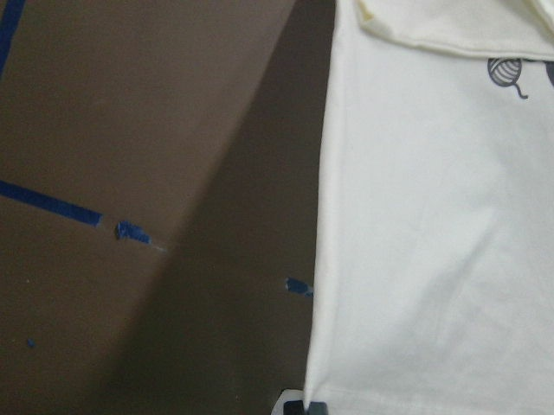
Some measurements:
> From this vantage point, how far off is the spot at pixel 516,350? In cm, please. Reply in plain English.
In camera coordinates, the spot at pixel 516,350 has a depth of 30.8cm.
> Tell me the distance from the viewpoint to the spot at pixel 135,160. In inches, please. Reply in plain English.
In camera coordinates, the spot at pixel 135,160 has a depth of 11.0in.
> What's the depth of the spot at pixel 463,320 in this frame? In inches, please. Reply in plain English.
From where the picture was taken, the spot at pixel 463,320 is about 12.0in away.
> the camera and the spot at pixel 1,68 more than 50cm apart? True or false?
false
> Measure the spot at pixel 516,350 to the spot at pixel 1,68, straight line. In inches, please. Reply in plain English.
A straight line from the spot at pixel 516,350 to the spot at pixel 1,68 would be 16.3in long.
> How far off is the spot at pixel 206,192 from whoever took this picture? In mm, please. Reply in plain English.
In this image, the depth of the spot at pixel 206,192 is roughly 290mm.
